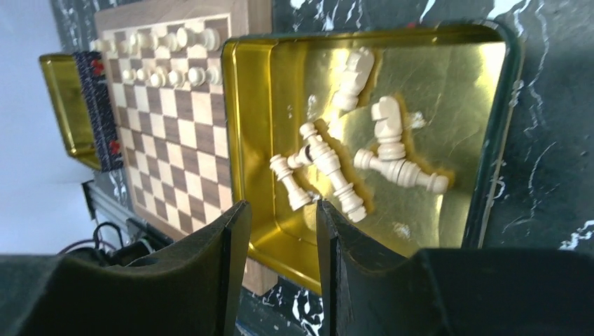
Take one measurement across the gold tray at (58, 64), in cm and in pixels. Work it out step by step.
Actual span: about 18.5 cm
Edge pixels: (55, 53), (88, 166)
Apparent span = sqrt((88 - 55)^2 + (166 - 53)^2) = 118 px
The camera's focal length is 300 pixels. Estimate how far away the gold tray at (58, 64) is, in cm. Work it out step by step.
Depth = focal length * actual span / apparent span = 300 * 18.5 / 118 = 47.0 cm
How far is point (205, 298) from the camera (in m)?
0.076
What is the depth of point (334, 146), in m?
0.228
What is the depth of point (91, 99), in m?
0.404
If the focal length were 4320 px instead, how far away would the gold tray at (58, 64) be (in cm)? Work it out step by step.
Depth = focal length * actual span / apparent span = 4320 * 18.5 / 118 = 677.3 cm
